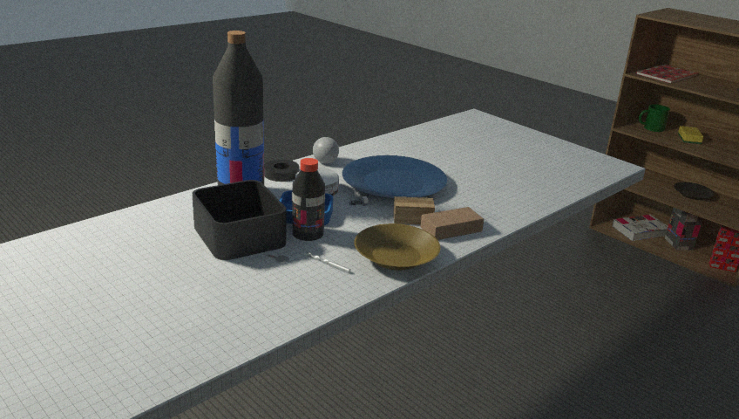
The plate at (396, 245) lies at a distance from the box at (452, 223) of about 0.11 metres.
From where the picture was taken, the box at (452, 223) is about 1.23 metres away.
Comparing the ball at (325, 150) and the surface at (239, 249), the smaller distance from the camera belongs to the surface at (239, 249).
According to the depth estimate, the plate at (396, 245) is 1.20 metres from the camera.
